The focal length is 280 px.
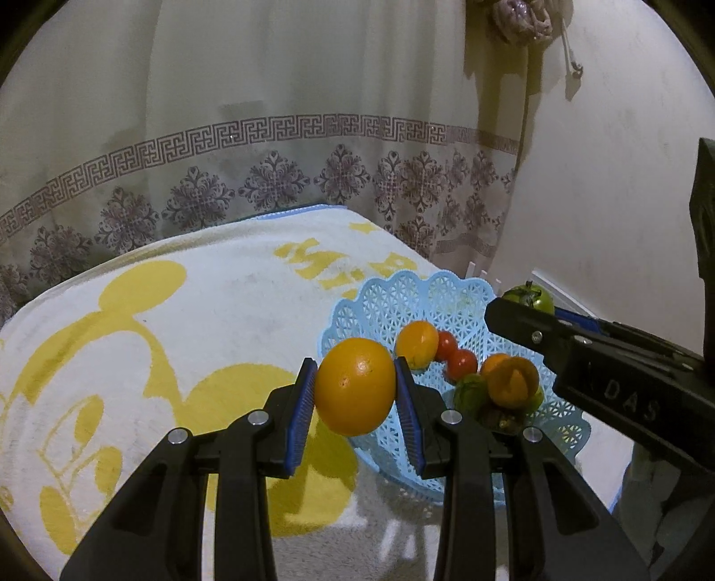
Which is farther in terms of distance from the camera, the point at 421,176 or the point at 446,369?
the point at 421,176

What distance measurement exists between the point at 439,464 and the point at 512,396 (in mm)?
127

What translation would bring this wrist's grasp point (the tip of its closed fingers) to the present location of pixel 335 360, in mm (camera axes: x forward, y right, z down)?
(-20, -8, -8)

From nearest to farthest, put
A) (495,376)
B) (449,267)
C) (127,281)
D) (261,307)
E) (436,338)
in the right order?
(495,376)
(436,338)
(261,307)
(127,281)
(449,267)

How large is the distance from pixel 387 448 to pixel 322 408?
75 millimetres

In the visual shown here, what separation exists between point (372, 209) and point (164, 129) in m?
0.46

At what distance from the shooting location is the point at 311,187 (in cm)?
55.3

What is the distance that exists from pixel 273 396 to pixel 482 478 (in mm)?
75

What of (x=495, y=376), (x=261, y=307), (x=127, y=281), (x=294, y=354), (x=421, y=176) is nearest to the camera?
(x=495, y=376)

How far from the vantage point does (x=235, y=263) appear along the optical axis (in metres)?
0.35

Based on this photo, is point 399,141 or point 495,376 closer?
point 495,376

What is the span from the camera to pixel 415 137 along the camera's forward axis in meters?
0.52

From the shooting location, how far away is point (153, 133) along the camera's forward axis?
309 millimetres

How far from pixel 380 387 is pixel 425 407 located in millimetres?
24

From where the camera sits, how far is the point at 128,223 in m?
0.37

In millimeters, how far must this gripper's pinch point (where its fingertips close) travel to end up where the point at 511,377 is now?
113

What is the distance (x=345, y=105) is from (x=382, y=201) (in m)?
0.23

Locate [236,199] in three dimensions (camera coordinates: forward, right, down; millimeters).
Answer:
(490, -235, -189)

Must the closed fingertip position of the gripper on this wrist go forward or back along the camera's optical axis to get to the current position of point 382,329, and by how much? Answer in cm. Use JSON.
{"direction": "forward", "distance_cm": 11.0}

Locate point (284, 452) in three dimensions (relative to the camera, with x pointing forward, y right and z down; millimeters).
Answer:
(68, -20, 45)

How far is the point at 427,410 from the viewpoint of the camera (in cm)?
8.6

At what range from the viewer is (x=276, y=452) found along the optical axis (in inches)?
2.65

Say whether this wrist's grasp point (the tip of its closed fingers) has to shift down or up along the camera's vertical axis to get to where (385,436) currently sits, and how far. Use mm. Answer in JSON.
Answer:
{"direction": "down", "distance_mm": 61}

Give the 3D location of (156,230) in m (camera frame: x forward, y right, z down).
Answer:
(0.416, -0.380, -0.122)

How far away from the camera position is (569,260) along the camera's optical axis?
707mm

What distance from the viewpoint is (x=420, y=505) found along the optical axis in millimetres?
143

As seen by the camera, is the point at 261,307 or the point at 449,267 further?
the point at 449,267
